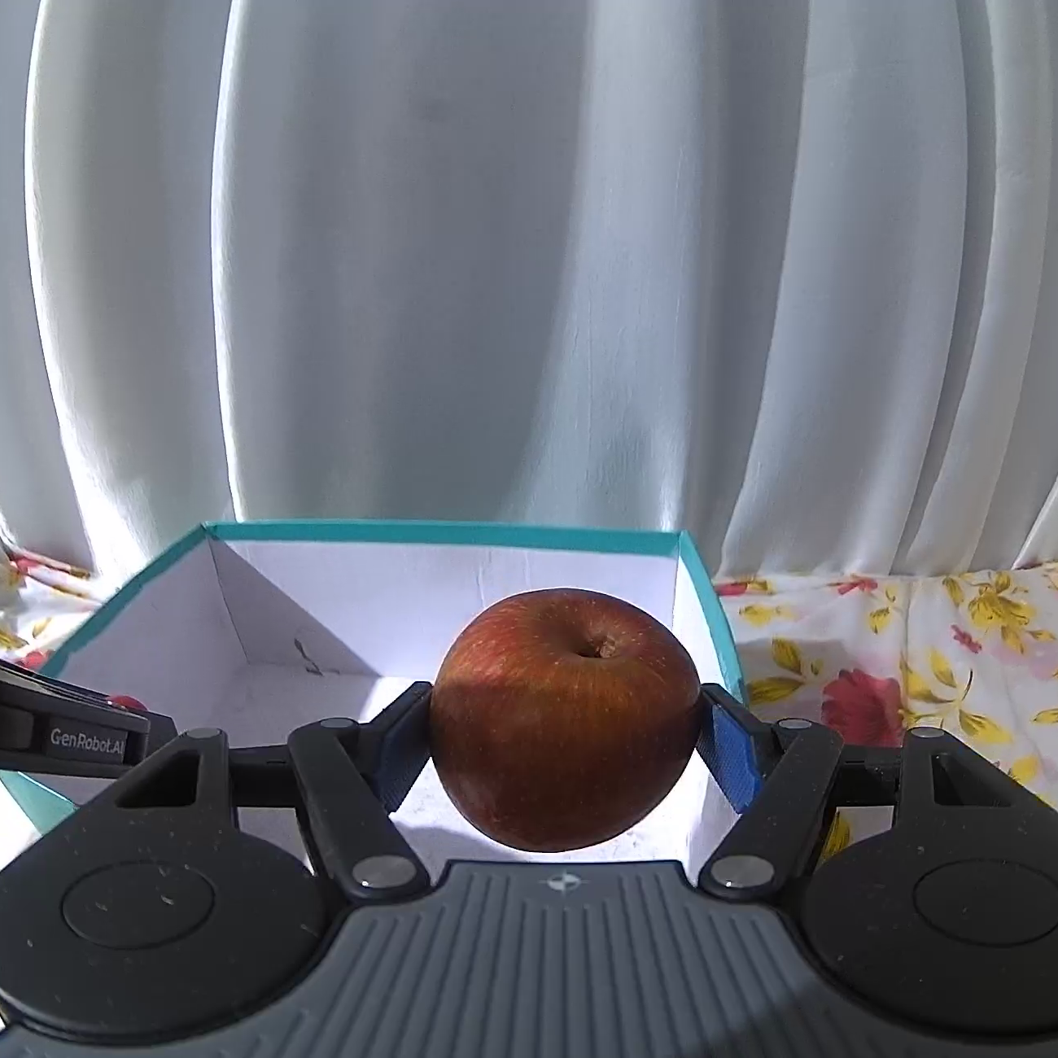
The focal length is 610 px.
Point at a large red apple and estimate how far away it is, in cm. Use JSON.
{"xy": [566, 717], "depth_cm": 11.0}
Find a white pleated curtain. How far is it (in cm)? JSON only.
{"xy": [556, 285], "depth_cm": 33.6}
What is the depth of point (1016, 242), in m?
0.291
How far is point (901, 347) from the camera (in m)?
0.341
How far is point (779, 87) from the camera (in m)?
0.266
